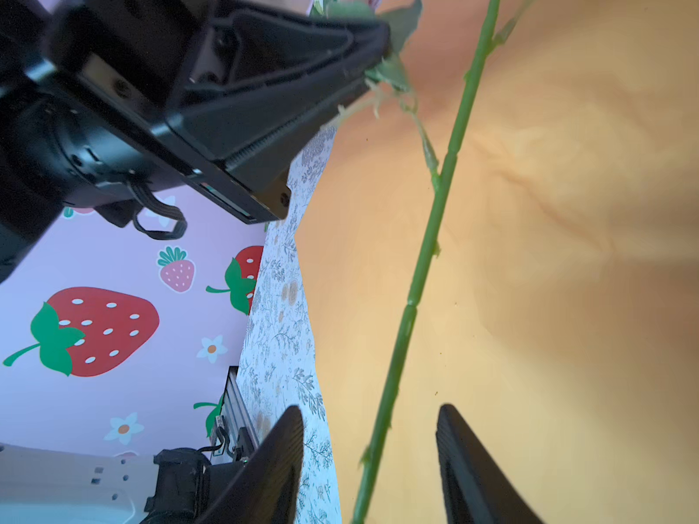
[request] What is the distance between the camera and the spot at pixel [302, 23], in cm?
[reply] around 10.0 centimeters
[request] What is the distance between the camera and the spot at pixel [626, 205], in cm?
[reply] around 12.6 centimeters
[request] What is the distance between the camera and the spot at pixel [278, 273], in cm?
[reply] around 57.3 centimeters
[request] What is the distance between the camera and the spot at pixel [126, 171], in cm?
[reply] around 14.4 centimeters
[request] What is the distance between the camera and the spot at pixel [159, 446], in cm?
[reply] around 70.3 centimeters
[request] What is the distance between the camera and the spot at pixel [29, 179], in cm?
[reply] around 15.7 centimeters
